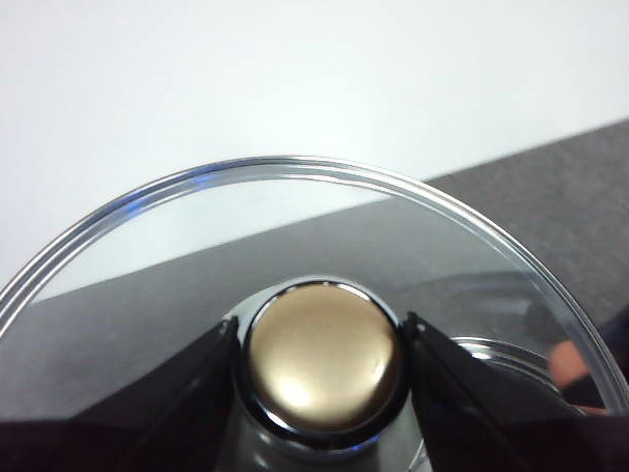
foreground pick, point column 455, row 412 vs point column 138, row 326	Point column 455, row 412.
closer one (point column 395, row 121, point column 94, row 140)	Point column 94, row 140.
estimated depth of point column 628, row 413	16.2 cm.
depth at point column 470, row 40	77.2 cm.
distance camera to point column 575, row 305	18.1 cm.
